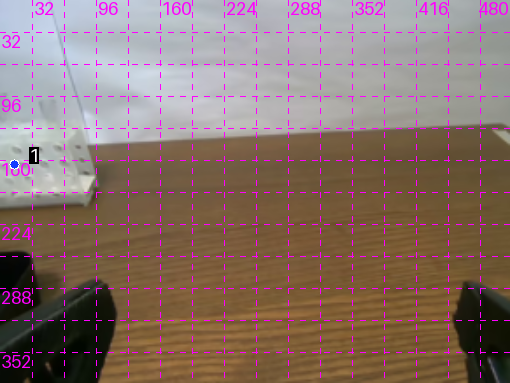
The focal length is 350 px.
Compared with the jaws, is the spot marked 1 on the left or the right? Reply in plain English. In this image, the spot marked 1 sits on the gripper's left.
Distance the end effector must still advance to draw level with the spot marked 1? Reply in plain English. The forward offset of the spot marked 1 from the gripper's fingertips along the tool axis is 10.4 in.
